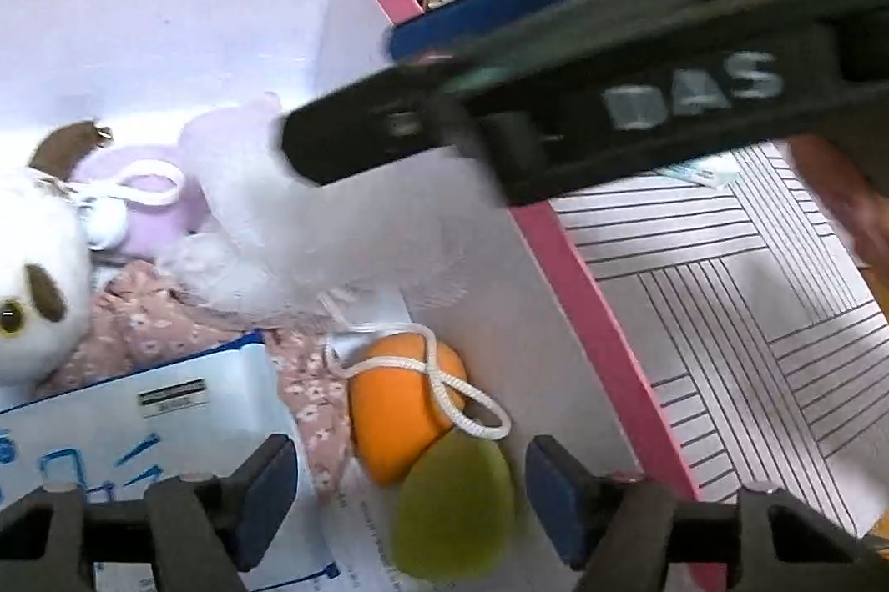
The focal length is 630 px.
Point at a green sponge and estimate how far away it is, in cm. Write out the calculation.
Location: (456, 501)
Edges: (398, 496), (514, 518)
Apparent size = √((514 - 398)² + (518 - 496)²) = 118 px
Real size ≈ 3.9 cm
Distance from the camera = focal length × real size / apparent size = 630 × 3.9 / 118 = 20.8 cm
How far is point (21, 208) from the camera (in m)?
0.168
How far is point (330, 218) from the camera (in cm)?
19.5
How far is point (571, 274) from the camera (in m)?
0.158
